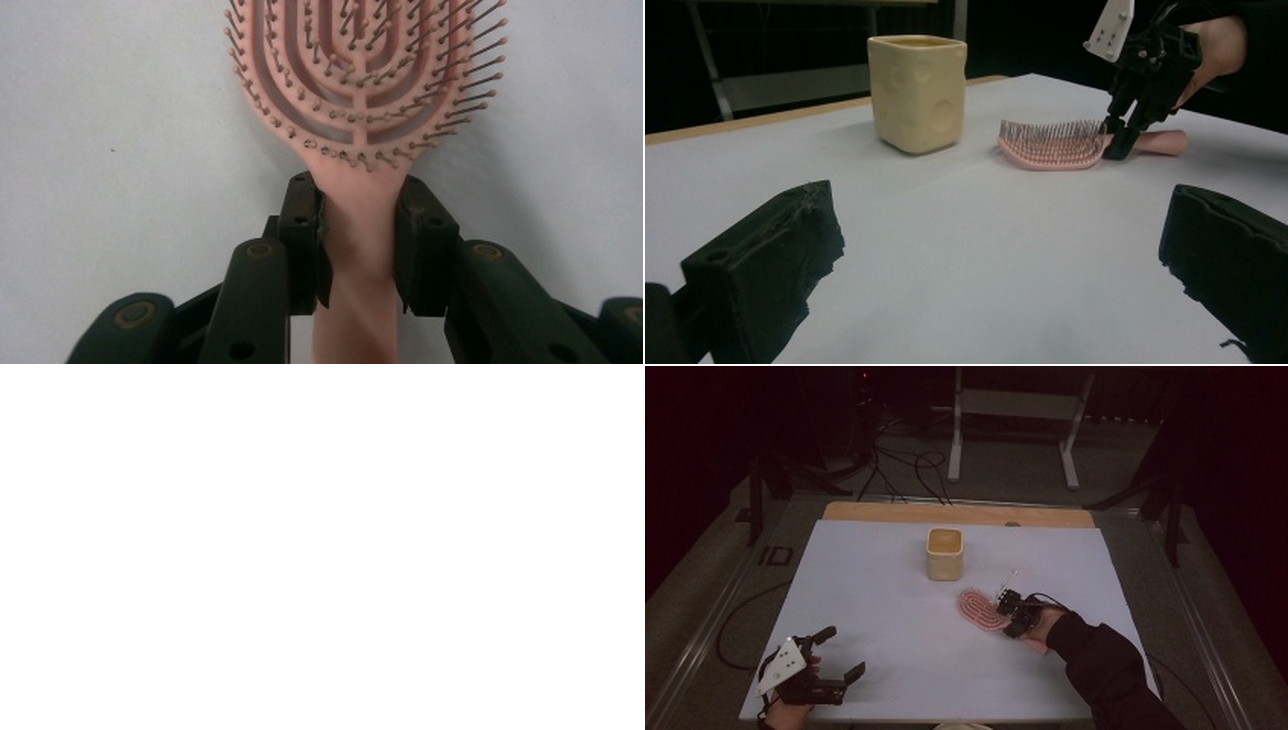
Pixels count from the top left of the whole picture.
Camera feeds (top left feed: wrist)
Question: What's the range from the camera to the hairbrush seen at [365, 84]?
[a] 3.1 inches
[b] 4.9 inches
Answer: a

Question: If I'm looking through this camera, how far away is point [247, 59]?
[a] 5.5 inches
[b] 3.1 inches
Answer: b

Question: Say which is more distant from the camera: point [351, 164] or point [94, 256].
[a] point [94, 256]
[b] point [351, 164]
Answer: a

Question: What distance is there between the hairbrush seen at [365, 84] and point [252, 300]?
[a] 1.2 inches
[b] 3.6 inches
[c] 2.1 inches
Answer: c

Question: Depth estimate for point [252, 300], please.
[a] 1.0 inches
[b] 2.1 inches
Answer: b

